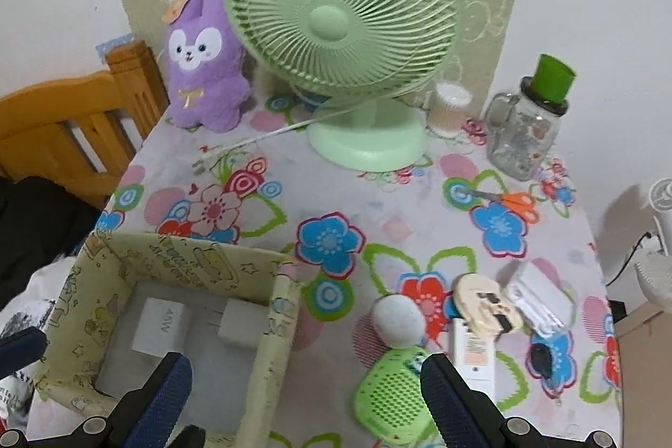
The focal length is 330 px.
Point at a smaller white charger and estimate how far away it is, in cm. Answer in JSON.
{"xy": [244, 326], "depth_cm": 28.1}
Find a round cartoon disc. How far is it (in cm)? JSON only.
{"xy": [488, 305], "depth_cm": 29.0}
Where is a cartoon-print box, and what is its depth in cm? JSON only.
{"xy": [179, 256], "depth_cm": 26.5}
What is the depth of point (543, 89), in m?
0.279
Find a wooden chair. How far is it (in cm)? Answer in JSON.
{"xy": [56, 133], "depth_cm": 56.2}
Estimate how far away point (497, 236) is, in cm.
35.4
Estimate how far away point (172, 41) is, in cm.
36.4
